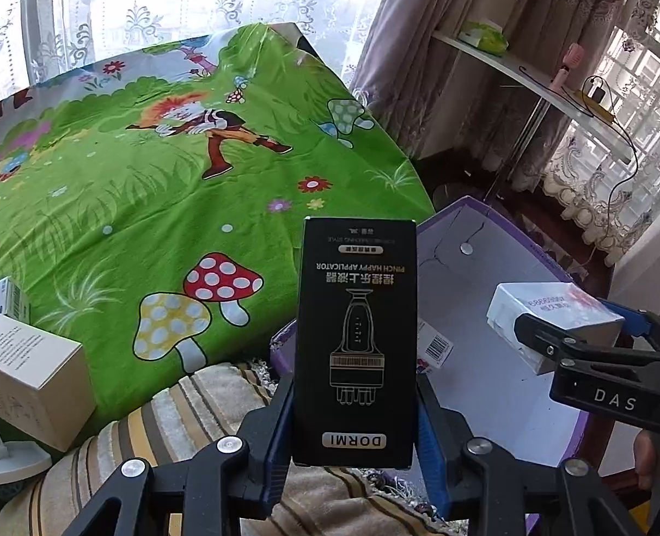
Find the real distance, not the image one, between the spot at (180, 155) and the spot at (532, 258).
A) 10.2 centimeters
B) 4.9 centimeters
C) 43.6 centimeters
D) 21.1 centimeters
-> C
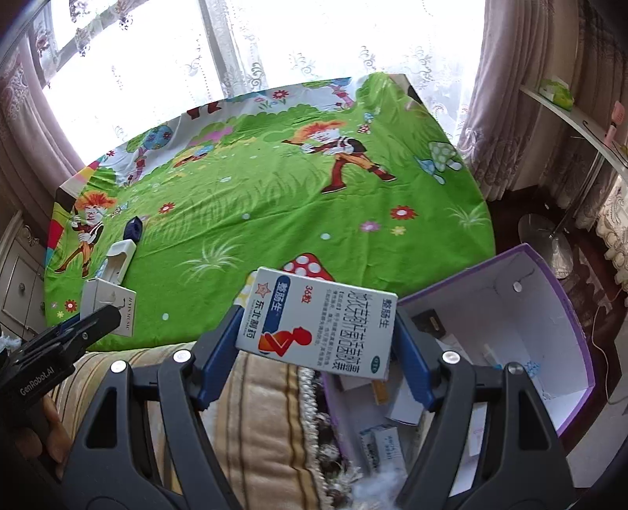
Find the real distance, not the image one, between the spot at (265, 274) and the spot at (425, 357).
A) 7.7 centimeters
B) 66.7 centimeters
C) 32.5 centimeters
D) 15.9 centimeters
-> A
